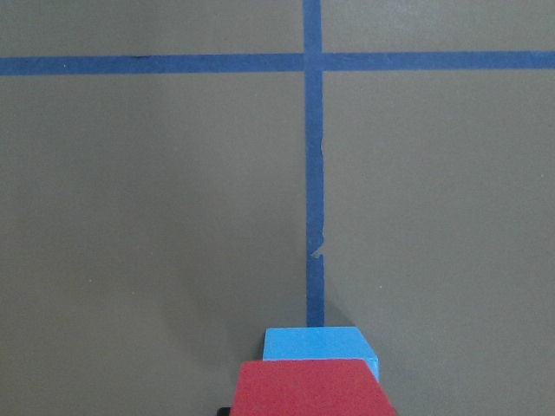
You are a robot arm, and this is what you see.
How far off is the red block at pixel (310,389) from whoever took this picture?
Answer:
About 13.6 cm.
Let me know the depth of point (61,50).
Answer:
Roughly 22.1 cm from the viewpoint.
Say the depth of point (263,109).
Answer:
22.2 cm.
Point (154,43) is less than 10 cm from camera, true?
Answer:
no
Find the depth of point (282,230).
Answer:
Around 22.3 cm.
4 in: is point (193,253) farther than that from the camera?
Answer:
yes
